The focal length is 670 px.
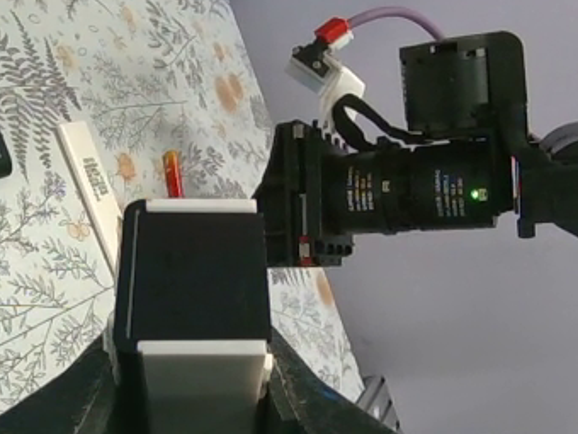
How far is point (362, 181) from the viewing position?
447 millimetres

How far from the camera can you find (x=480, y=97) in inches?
16.25

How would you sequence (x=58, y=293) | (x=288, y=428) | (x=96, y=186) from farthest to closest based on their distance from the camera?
(x=96, y=186) > (x=58, y=293) > (x=288, y=428)

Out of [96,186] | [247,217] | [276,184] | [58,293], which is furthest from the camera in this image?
[276,184]

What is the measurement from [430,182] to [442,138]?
1.10 inches

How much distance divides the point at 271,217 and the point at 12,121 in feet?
0.637

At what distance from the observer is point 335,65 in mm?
476

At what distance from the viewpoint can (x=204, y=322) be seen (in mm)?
99

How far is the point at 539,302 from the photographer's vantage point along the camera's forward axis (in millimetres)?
756

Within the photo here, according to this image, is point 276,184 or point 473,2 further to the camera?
point 473,2

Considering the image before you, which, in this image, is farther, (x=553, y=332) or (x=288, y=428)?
(x=553, y=332)

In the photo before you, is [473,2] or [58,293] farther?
[473,2]

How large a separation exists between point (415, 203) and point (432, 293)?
37.3 centimetres

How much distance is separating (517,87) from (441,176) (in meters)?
0.066

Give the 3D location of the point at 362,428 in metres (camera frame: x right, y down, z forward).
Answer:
(0.010, 0.027, 0.087)

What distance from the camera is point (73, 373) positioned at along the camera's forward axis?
10.4 cm

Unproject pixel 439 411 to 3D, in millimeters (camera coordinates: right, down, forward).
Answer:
(177, 231, 807)

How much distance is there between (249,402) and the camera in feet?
0.356

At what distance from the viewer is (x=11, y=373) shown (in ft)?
0.954

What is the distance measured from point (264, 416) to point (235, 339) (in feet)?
0.053

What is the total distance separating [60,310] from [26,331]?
2.9 cm

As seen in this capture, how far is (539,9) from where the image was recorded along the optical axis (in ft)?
2.351

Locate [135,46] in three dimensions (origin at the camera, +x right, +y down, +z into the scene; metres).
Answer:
(-0.120, -0.132, 0.516)
